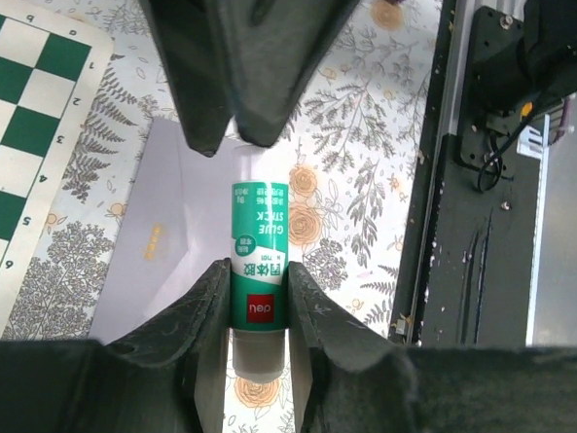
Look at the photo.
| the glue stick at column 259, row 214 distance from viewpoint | 5.2 inches |
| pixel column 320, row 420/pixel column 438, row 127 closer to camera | Pixel column 320, row 420 |
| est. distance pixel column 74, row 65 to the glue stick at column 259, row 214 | 12.6 inches |
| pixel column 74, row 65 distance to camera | 14.2 inches |
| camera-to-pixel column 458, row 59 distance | 19.0 inches |
